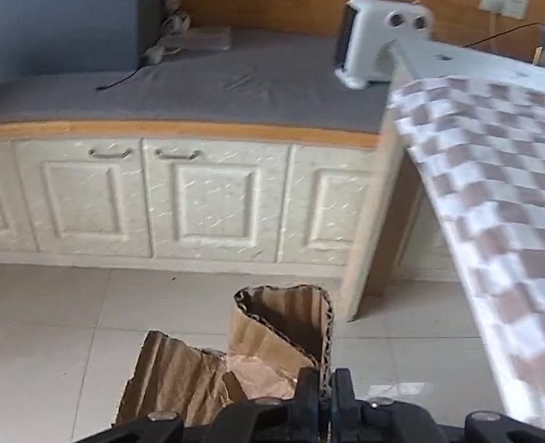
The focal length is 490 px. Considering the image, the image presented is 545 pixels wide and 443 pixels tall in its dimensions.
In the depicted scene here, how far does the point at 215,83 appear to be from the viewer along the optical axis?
113.9 cm

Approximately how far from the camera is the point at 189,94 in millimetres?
1084

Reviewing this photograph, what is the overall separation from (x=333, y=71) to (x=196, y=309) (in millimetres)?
727

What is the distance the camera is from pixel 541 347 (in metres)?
0.34

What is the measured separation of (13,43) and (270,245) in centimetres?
89.5

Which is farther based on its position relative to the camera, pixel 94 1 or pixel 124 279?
pixel 124 279

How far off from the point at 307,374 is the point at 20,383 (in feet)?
3.87

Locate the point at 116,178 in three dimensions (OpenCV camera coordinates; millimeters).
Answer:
(-383, -110, 1146)

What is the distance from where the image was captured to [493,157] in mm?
563

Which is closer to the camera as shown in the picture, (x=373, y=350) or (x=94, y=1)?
(x=94, y=1)

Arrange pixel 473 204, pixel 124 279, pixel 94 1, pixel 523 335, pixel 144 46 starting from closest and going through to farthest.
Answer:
1. pixel 523 335
2. pixel 473 204
3. pixel 94 1
4. pixel 144 46
5. pixel 124 279

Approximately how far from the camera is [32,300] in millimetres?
1248

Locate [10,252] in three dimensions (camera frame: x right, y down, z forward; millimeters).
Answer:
(-784, 75, 1300)

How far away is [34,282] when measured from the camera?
129.7 centimetres

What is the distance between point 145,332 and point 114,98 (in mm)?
585

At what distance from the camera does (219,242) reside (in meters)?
1.30

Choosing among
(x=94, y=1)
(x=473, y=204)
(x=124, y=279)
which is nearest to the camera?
(x=473, y=204)

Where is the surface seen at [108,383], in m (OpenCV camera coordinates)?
(-0.404, 0.379, 1.082)

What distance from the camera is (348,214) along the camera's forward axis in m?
1.24

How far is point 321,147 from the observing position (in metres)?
1.10

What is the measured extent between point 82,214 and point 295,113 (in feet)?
2.01

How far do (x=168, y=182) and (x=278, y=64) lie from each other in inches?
16.68

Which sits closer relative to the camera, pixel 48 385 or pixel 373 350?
pixel 48 385
